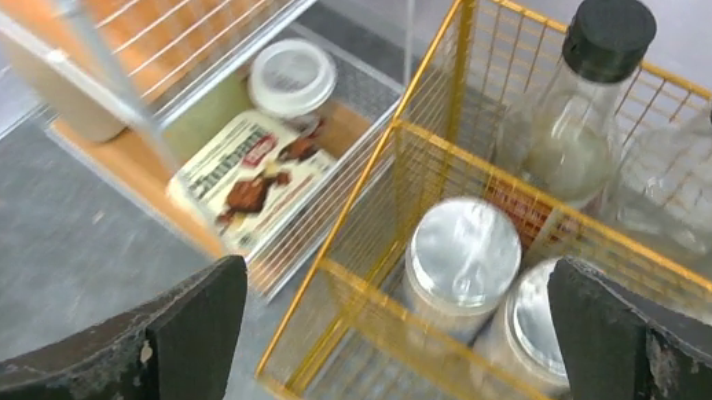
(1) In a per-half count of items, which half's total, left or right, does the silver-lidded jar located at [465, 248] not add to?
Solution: left
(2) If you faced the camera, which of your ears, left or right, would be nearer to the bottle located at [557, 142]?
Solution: left
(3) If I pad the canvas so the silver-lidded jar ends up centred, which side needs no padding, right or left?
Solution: left
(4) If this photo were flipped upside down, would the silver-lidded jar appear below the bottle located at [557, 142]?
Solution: no
